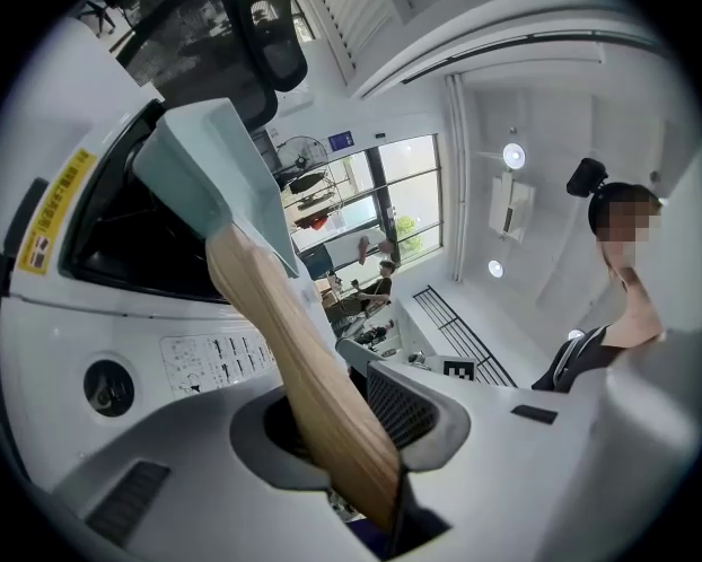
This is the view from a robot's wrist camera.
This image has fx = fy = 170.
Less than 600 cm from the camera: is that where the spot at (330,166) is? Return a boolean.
true
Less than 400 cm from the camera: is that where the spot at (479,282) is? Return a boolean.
false
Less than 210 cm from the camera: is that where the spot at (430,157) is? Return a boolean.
false
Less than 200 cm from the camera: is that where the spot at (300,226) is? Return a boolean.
false
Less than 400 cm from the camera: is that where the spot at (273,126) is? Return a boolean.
true
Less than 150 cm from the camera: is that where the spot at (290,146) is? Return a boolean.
false
